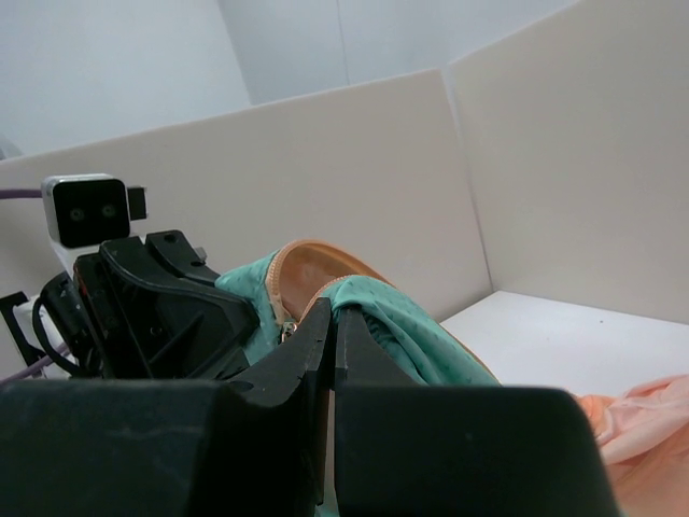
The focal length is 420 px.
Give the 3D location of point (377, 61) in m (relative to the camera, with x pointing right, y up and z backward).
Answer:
(0.060, 0.499, -1.085)

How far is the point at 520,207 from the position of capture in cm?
88.5

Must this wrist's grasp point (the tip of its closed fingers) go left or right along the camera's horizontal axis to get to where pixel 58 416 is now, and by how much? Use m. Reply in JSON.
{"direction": "left", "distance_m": 0.017}

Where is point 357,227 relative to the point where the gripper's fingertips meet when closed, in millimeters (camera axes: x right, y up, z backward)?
(14, 75, -708)

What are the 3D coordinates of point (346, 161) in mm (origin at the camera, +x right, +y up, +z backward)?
(-16, 185, -828)

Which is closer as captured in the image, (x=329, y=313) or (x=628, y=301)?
(x=329, y=313)

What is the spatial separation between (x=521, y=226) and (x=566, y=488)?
941mm

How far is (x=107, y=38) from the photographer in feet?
4.992

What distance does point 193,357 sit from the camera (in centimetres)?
21.7

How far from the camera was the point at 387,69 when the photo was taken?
1.068 meters

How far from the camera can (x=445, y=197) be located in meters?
0.960

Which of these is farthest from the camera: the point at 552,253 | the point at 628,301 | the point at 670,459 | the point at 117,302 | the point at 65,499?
the point at 552,253

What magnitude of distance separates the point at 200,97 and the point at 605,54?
1485mm

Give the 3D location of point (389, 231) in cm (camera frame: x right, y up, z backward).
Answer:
(7.4, 5.1, -89.4)

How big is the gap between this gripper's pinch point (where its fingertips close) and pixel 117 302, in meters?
0.154

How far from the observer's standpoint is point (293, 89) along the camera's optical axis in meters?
1.529

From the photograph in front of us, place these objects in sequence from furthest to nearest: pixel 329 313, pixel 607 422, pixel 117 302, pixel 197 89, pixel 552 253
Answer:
pixel 197 89 > pixel 552 253 > pixel 607 422 > pixel 117 302 > pixel 329 313

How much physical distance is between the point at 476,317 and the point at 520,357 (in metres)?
0.203

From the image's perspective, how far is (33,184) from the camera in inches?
23.24

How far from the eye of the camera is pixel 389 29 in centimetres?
100.9

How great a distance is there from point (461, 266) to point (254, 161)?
21.15 inches

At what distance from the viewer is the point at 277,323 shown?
17.2cm

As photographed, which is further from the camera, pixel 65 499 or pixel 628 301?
pixel 628 301

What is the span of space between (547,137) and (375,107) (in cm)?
33.2

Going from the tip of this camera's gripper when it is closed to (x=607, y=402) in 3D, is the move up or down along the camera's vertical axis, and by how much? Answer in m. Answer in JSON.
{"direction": "down", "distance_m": 0.175}

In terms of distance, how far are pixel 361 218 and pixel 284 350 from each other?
0.769 metres

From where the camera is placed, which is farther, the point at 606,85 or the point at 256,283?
the point at 606,85
